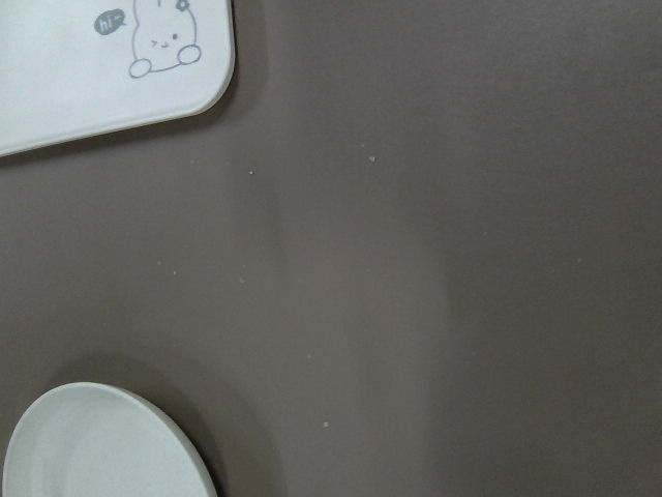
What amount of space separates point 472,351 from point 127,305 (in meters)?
0.238

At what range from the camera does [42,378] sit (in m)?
0.380

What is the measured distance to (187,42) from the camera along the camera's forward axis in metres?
0.307

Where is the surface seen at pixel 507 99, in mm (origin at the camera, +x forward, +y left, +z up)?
(241, -88, 74)

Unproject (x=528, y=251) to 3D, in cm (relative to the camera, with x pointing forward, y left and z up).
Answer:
(24.1, -9.9, -0.2)

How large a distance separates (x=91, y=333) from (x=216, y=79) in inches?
8.22

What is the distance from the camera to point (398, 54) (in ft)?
0.852

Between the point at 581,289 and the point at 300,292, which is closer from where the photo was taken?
the point at 581,289

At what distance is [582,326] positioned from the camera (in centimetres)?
23.4

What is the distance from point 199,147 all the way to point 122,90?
0.075 m

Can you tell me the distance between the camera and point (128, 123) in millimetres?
323

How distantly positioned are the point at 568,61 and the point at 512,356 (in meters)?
0.148

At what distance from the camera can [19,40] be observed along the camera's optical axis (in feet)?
1.202

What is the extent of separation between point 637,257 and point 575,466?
108 millimetres

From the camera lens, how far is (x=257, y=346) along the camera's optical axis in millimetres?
304

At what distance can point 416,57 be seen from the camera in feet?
0.841

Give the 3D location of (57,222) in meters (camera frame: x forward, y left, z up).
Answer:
(0.363, 0.209, 0.019)

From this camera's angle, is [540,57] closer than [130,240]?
Yes

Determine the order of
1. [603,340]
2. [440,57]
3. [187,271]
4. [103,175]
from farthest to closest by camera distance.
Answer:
[103,175] → [187,271] → [440,57] → [603,340]

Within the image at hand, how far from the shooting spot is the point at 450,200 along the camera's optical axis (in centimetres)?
25.4

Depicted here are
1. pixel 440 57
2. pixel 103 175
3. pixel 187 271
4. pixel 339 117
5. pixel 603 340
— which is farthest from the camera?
pixel 103 175

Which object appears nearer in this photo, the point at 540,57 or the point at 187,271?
the point at 540,57

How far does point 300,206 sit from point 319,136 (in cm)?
4.3
